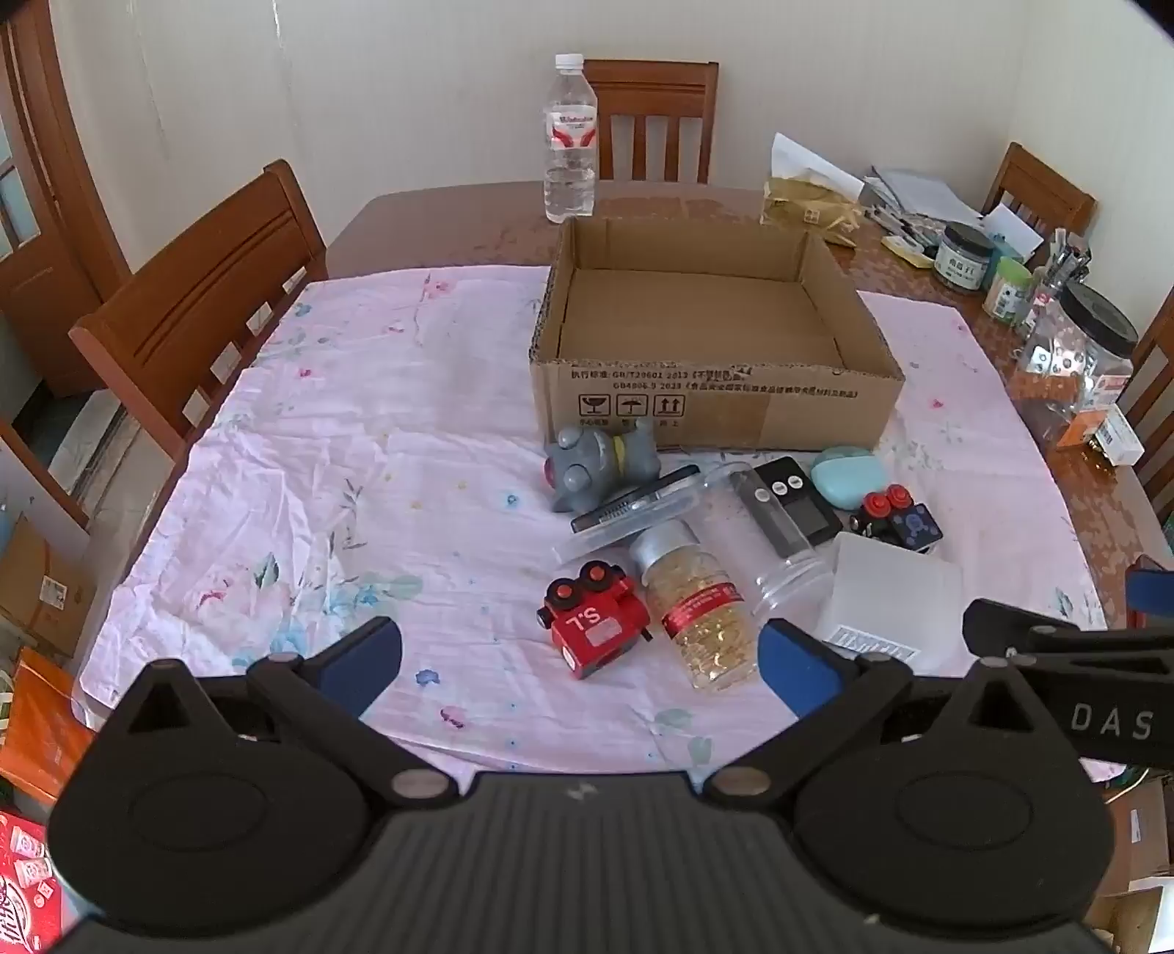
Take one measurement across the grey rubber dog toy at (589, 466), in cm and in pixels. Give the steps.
True size: about 7.1 cm
Edge pixels: (545, 475), (657, 455)
Apparent size = sqrt((657 - 545)^2 + (475 - 455)^2) = 114 px
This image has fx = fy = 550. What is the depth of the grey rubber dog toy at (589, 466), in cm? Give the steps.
Depth = focal length * true size / apparent size = 550 * 7.1 / 114 = 34.3 cm
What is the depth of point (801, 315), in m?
0.464
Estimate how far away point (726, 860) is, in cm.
4.5
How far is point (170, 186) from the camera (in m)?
1.160
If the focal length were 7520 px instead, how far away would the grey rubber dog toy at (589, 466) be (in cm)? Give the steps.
Depth = focal length * true size / apparent size = 7520 * 7.1 / 114 = 468.4 cm
